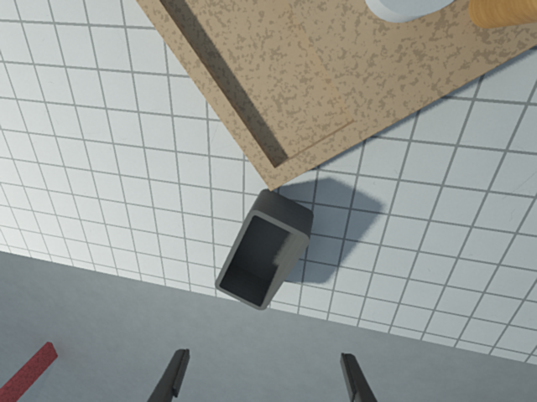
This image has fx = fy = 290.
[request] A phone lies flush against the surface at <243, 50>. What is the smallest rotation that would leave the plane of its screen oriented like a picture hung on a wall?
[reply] Roughly 90 degrees
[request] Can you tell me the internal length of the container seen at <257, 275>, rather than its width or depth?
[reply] Roughly 0.071 metres
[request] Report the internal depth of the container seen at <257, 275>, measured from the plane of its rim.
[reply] Roughly 0.028 metres
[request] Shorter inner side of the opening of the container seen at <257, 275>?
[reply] Roughly 0.035 metres
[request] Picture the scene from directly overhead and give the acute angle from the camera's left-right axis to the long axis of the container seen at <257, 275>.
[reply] Roughly 66 degrees
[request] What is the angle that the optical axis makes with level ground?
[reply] Roughly 60 degrees
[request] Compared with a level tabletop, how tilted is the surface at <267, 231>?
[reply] Roughly 0 degrees
